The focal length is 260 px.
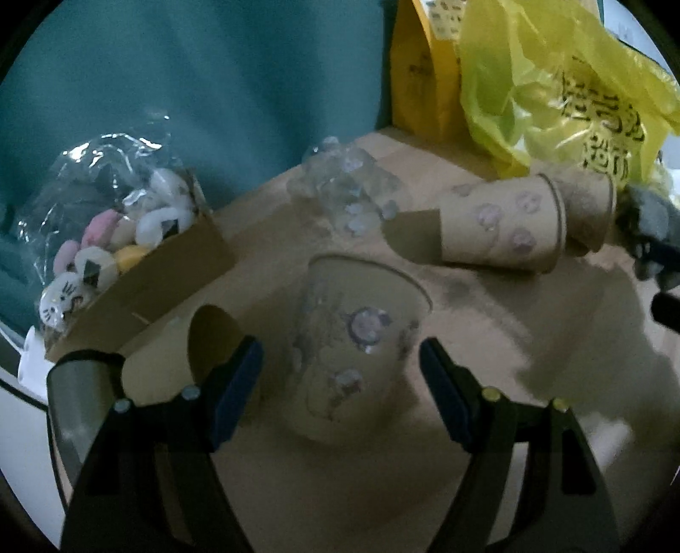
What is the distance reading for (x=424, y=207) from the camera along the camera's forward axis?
0.223m

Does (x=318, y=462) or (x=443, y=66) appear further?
(x=443, y=66)

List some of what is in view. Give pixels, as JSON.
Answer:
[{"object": "grey metal tumbler", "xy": [77, 404]}]

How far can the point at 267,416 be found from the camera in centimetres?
14.4

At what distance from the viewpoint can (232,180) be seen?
0.289 metres

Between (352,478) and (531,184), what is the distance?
206 mm

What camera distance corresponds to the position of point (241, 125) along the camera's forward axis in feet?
0.835

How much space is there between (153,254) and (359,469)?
8.05 inches

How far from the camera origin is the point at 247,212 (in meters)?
0.276

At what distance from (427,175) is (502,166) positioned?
8.6 centimetres

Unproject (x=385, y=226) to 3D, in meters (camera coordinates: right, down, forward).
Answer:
(0.040, -0.043, 0.218)

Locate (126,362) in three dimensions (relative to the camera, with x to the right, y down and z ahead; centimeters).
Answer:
(-13.9, 5.7, 12.2)

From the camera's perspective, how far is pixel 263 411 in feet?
0.479

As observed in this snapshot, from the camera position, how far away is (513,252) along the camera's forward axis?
5.30 inches

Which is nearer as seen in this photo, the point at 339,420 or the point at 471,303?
the point at 339,420

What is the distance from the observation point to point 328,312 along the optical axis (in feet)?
0.361

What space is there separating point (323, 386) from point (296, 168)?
0.288 metres

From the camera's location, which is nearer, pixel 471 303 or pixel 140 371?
pixel 140 371
